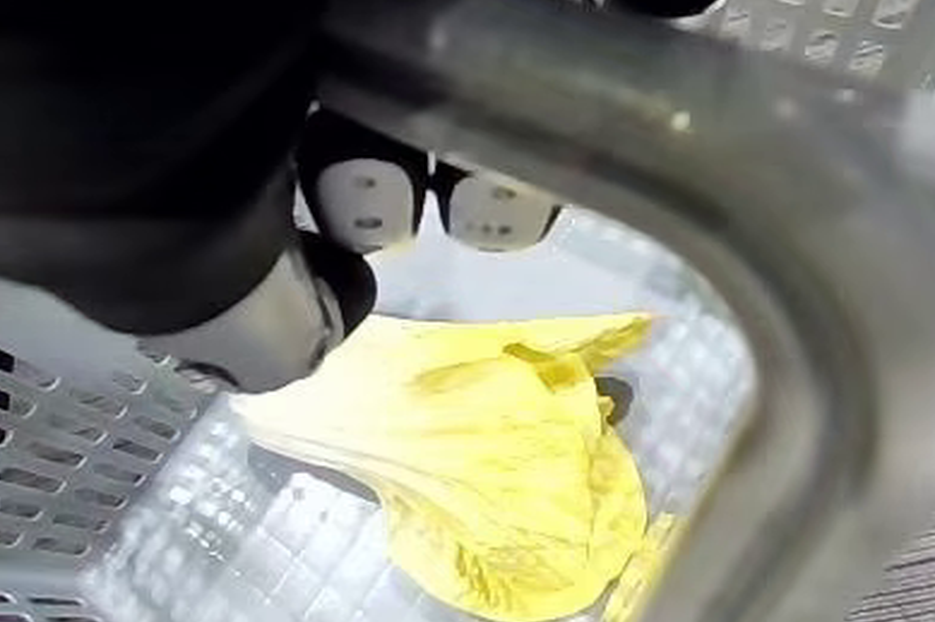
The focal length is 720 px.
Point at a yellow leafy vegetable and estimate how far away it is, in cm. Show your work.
Location: (469, 519)
Endpoints: (444, 324), (447, 600)
Apparent size = sqrt((447 - 444)**2 + (600 - 324)**2) = 276 px
Physical size ~ 11.4 cm
Depth = focal length * physical size / apparent size = 720 * 11.4 / 276 = 29.7 cm
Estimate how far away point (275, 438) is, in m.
0.33
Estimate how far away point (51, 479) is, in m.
0.31
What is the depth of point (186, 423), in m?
0.35
